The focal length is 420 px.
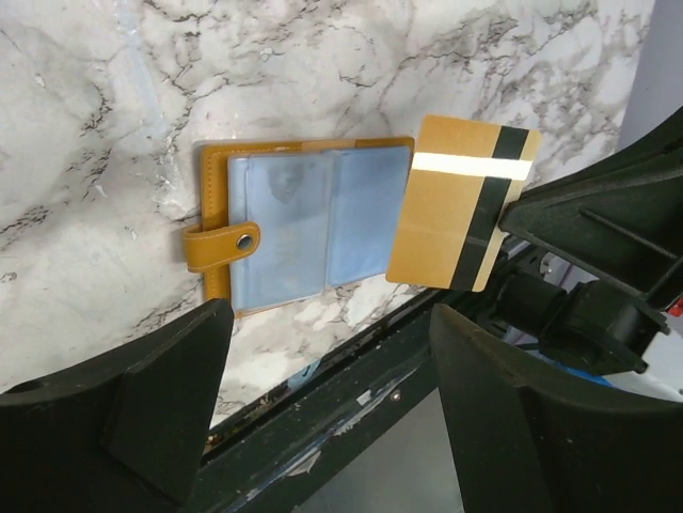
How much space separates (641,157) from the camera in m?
0.189

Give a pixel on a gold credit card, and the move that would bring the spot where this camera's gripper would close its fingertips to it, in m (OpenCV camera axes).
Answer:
(459,203), offset (0.057, -0.044, 0.034)

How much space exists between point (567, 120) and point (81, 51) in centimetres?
45.7

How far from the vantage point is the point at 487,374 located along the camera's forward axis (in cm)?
9.0

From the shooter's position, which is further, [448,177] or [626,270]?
[626,270]

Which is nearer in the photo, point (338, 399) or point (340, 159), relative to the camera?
point (340, 159)

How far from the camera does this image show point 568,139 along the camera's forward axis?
0.468 metres

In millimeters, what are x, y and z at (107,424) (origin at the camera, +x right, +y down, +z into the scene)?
(-42, 29, 74)

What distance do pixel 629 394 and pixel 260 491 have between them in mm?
332

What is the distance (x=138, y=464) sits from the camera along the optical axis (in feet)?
0.278

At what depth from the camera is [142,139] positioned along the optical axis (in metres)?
0.186

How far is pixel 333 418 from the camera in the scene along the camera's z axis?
371 mm

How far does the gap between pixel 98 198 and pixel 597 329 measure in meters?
0.402

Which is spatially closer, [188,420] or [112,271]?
[188,420]

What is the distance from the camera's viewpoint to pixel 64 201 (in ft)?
0.576

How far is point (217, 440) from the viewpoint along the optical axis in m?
0.296

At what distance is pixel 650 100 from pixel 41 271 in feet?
2.257

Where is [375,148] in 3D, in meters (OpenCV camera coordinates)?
(0.020, -0.074, 0.271)
